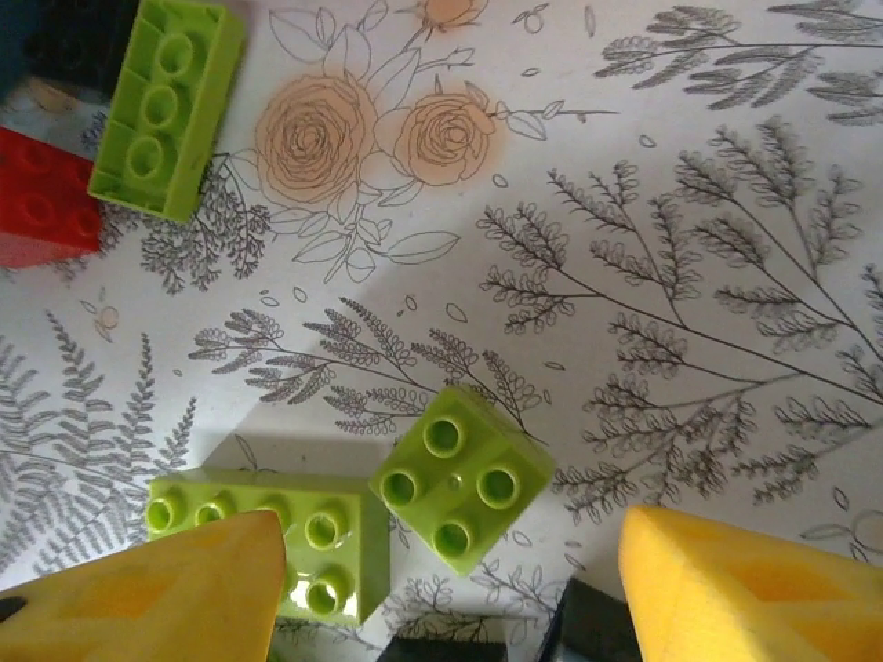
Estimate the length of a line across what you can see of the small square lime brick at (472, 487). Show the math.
True size ≈ 3.1 cm
Endpoints: (409, 431), (512, 522)
Size in pixels = sqrt((512 - 409)^2 + (522 - 431)^2) = 137 px
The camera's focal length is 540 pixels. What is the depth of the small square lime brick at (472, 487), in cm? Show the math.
Distance = focal length * true size / size in pixels = 540 * 3.1 / 137 = 12.2 cm
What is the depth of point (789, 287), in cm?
12.3
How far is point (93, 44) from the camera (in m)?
0.16
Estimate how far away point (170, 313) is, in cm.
17.1
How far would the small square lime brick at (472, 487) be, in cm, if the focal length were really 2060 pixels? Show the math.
Distance = focal length * true size / size in pixels = 2060 * 3.1 / 137 = 46.6 cm
